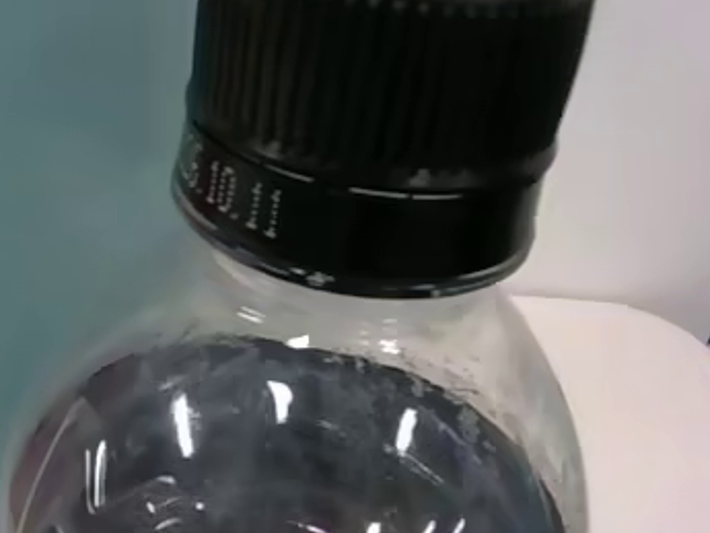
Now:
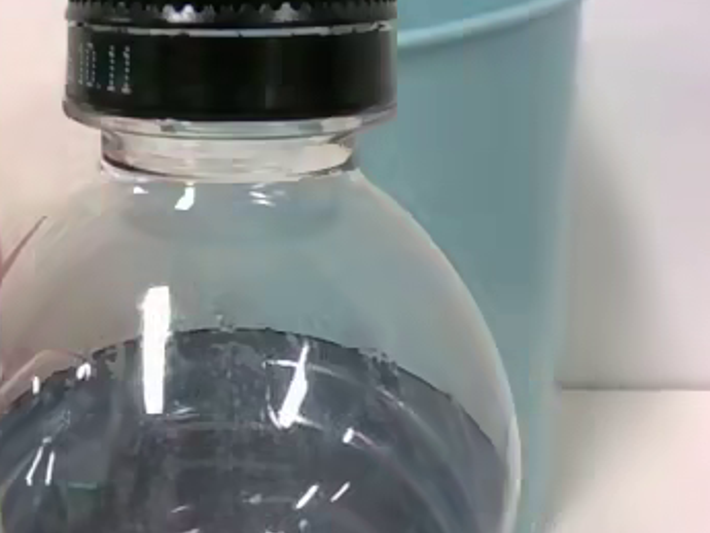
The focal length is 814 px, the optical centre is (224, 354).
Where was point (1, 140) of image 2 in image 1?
out of view
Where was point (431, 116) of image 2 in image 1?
out of view
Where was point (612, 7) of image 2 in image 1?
out of view
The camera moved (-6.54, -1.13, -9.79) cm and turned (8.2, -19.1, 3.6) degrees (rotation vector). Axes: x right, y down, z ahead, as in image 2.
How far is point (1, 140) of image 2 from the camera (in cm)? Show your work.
Same point in image 1: out of view, so can't triangulate
Depth by eye ≈ 45.0 cm
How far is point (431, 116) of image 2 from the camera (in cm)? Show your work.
Same point in image 1: out of view, so can't triangulate
Depth by eye ≈ 22.7 cm
